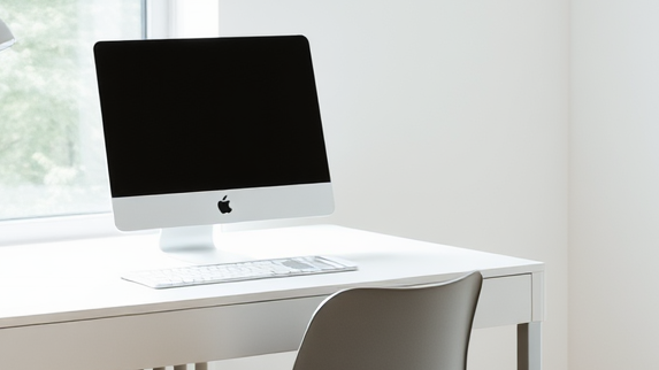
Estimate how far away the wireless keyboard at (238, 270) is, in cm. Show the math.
Endpoints: (127, 280), (347, 261)
Physical span: about 37.1 cm
Span in the image = sqrt((347 - 127)^2 + (280 - 261)^2) = 221 px
Focal length: about 1570 px
Distance from the camera = focal length * physical span / span in the image = 1570 * 37.1 / 221 = 263.6 cm
